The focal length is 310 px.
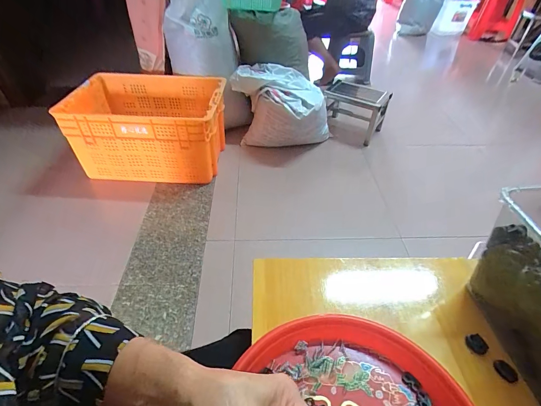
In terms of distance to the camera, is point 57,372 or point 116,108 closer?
point 57,372

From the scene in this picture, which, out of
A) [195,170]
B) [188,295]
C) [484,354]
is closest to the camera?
[484,354]

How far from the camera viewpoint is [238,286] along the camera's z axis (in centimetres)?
101.1

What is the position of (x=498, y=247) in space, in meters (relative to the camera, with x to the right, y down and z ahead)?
(0.249, 0.049, 0.334)

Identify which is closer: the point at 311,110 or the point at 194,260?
the point at 194,260

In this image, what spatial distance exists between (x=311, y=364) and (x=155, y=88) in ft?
4.47

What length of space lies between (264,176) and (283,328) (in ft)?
4.40

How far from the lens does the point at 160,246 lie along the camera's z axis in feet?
3.54

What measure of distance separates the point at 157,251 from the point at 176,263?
103 mm

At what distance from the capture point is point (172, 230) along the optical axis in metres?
1.12

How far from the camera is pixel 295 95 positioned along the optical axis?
135.5 cm

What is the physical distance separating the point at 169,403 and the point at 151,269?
2.739ft

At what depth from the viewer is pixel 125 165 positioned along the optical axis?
4.076ft

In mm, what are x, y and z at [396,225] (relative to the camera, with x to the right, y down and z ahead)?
(840, 148, 2028)

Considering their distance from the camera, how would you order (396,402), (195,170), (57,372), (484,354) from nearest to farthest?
(57,372), (396,402), (484,354), (195,170)

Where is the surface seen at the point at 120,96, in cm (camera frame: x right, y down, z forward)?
(-70.0, -49.7, 142.1)

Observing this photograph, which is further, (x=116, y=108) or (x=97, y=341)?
(x=116, y=108)

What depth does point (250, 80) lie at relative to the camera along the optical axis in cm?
135.6

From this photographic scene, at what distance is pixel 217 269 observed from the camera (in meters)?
1.05

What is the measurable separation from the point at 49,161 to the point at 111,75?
682 millimetres

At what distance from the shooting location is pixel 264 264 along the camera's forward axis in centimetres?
41.0

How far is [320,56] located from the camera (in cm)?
220.1

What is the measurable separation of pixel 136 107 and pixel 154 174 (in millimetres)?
413
